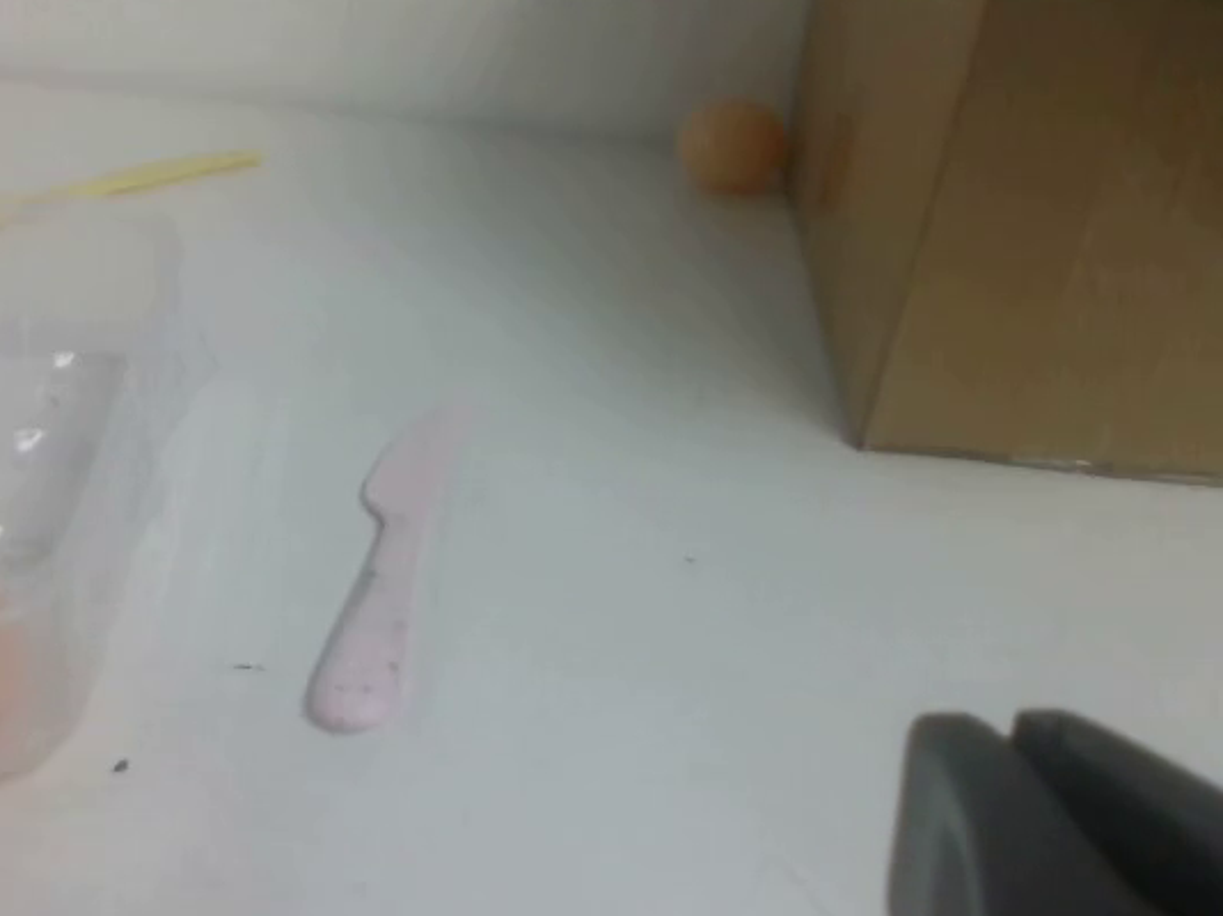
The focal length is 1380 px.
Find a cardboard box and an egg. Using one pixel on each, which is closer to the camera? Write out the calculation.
Cardboard box: at (1006, 179), depth ≈ 40.7 cm
Egg: at (731, 143), depth ≈ 62.8 cm
Compare the depths: 40.7 < 62.8
Closer: cardboard box
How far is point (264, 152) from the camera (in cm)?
66.7
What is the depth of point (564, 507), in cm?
44.3
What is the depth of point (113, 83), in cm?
68.4
